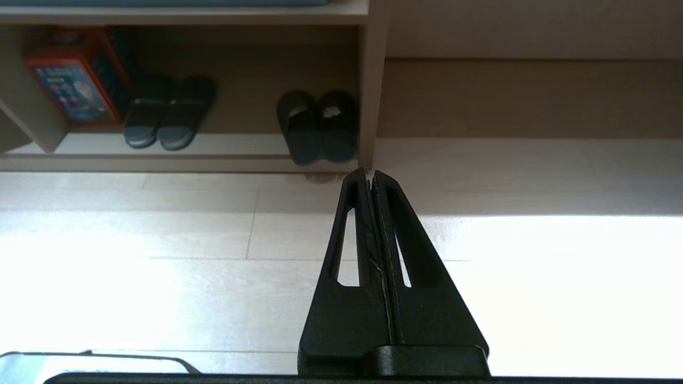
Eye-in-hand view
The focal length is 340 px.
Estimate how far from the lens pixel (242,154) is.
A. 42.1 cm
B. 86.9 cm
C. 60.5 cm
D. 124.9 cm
B

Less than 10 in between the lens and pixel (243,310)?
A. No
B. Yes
A

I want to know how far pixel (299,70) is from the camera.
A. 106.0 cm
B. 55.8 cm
A

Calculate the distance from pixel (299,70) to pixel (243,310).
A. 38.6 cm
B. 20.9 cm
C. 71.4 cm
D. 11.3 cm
C

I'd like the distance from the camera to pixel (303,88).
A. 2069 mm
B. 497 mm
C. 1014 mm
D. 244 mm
C

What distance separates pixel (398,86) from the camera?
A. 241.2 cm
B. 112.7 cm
B

